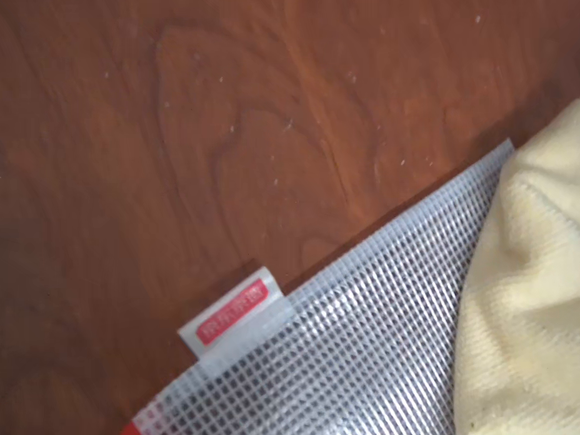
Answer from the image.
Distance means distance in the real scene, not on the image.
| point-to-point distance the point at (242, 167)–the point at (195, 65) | 0.033 m |
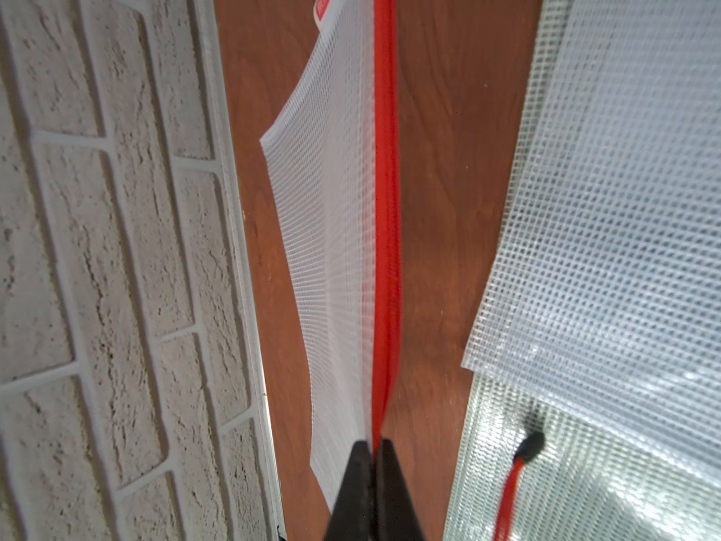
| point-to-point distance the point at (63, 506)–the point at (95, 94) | 0.301 m |
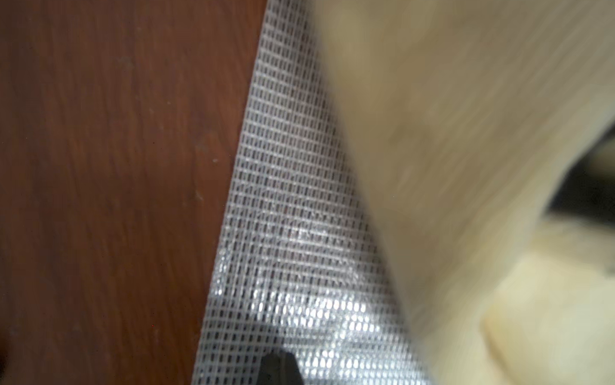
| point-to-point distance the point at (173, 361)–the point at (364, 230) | 0.074 m |
